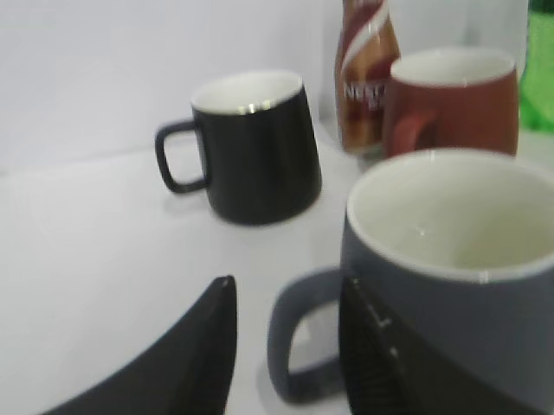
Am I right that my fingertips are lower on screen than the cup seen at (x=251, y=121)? yes
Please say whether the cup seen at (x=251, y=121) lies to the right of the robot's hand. no
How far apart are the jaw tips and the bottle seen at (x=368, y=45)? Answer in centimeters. 26.7cm
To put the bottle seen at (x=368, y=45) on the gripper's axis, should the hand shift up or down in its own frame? up
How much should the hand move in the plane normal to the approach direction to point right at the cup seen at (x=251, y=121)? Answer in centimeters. left 2.0cm, up 2.2cm
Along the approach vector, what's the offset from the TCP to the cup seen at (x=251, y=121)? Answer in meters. 0.169m
